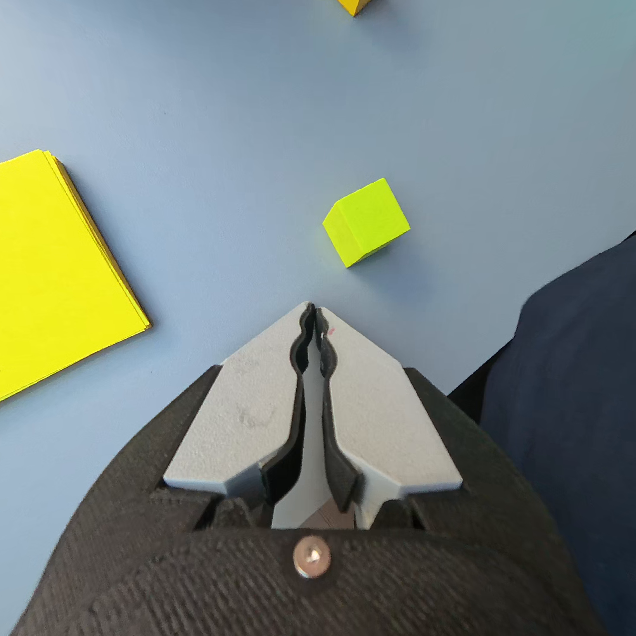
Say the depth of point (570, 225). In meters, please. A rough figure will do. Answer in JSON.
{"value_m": 0.20}
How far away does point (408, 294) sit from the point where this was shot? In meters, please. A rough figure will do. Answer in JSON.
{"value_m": 0.17}
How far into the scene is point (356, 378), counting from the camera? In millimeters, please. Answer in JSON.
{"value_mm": 90}
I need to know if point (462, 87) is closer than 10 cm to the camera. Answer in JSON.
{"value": false}
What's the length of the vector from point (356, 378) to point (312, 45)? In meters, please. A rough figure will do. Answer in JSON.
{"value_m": 0.17}
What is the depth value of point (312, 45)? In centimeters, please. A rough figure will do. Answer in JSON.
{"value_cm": 17}
